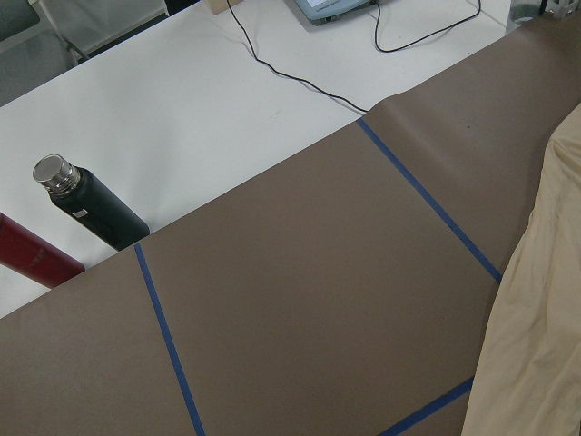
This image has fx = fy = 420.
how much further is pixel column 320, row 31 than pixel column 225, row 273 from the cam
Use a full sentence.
Relative to the camera, pixel column 320, row 31 is deeper than pixel column 225, row 273 by 36.4 centimetres.
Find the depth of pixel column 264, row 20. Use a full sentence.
The range from the camera to pixel column 264, row 20 is 102.0 centimetres.
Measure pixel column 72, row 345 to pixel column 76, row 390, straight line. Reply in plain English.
Straight-line distance, pixel column 72, row 345 to pixel column 76, row 390: 6.3 centimetres.
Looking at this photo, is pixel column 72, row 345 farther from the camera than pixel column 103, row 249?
No.
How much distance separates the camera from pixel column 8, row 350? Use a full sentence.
The photo places pixel column 8, row 350 at a depth of 60.7 centimetres.
